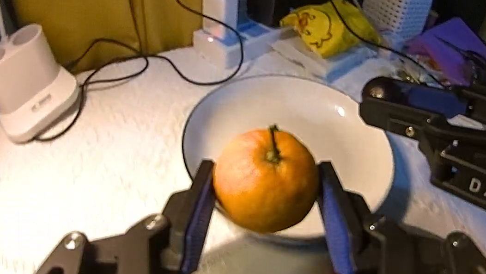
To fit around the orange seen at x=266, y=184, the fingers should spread 39 millimeters.
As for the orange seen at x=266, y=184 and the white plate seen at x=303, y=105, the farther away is the white plate.
